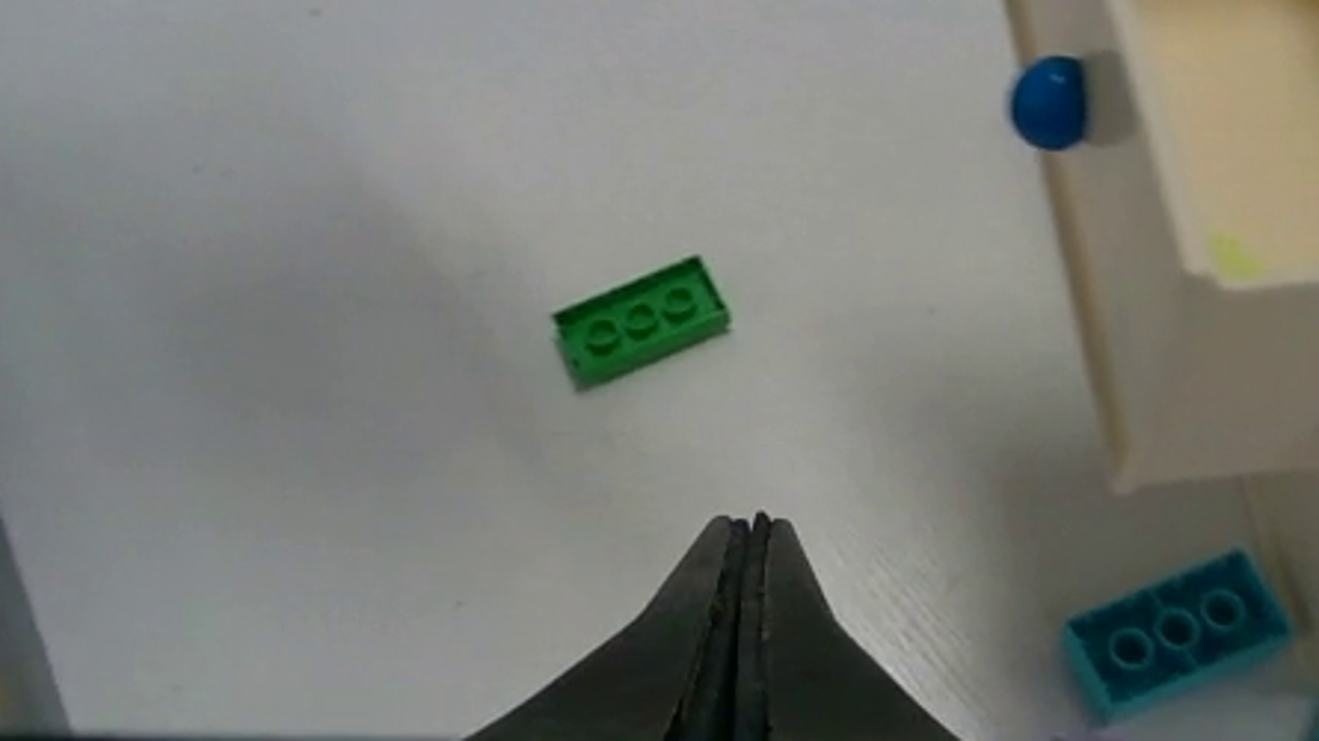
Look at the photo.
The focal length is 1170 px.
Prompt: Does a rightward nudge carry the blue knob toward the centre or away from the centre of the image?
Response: away from the centre

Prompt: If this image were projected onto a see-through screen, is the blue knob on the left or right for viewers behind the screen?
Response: left

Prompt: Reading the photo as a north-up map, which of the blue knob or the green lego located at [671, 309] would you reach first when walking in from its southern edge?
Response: the green lego

